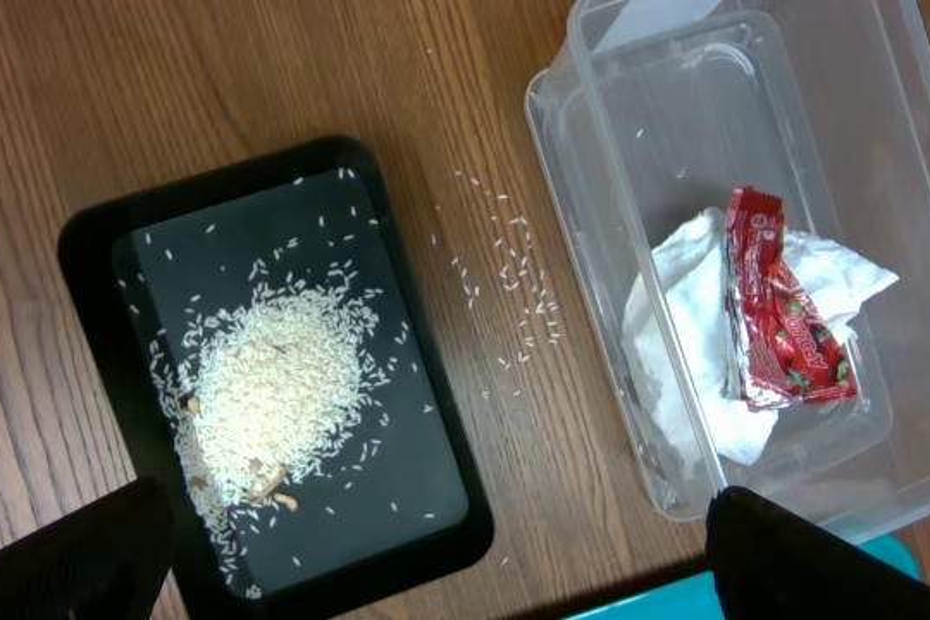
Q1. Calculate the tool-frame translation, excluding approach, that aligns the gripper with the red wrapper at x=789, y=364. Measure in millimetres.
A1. Right by 206 millimetres, down by 102 millimetres

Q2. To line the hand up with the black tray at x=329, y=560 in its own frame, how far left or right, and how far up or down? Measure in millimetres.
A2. Left by 75 millimetres, down by 235 millimetres

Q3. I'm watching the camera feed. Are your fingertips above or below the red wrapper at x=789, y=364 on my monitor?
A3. Below

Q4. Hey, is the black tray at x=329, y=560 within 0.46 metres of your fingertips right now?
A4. Yes

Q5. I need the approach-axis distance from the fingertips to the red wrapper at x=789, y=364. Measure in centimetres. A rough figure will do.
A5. Around 21 centimetres

